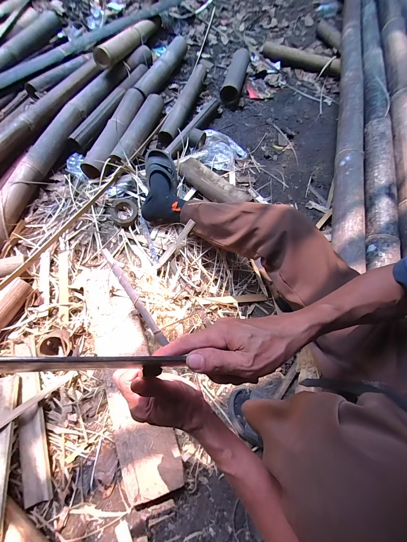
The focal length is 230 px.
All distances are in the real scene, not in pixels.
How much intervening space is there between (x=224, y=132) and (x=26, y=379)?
1.095 meters

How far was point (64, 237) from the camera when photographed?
0.728 m

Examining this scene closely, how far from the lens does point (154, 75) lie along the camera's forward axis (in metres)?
0.982

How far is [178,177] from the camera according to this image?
87.0cm

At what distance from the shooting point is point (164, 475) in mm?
485

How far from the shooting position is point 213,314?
2.224 ft

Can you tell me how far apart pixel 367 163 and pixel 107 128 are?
0.946 metres

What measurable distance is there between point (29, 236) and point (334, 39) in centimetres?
189.0

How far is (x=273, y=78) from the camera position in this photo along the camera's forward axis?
3.896ft

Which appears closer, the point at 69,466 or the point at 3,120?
the point at 69,466

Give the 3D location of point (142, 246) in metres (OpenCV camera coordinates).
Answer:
(-0.193, -0.078, 0.725)

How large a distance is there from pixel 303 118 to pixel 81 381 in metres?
1.343

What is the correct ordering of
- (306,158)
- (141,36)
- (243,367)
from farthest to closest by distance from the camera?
(141,36) → (306,158) → (243,367)

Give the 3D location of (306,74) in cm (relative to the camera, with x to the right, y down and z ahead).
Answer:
(55.4, -105.8, 123.0)

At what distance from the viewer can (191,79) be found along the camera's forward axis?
1.016 metres

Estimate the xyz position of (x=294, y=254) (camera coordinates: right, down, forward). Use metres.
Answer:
(0.199, -0.037, 0.498)

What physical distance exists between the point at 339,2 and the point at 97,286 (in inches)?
94.70

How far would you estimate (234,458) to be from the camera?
27.3cm

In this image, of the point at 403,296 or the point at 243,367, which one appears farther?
the point at 403,296

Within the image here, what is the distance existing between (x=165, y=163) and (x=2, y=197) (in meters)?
0.515

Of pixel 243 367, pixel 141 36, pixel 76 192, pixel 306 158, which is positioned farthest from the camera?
pixel 141 36

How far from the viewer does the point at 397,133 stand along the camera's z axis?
32.31 inches
